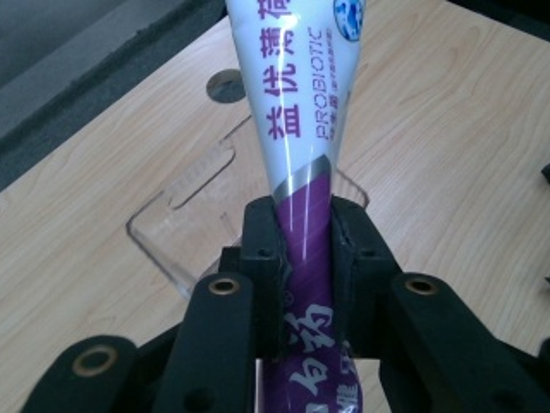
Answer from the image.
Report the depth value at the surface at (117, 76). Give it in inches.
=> 50.7
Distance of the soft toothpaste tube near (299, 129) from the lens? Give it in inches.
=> 3.5
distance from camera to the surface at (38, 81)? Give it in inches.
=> 50.7
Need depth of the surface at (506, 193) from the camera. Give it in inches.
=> 12.6
